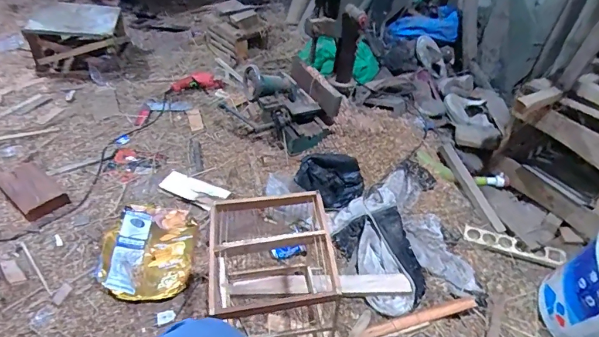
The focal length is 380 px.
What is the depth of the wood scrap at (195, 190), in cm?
118.3
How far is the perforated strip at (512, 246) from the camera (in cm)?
112.4
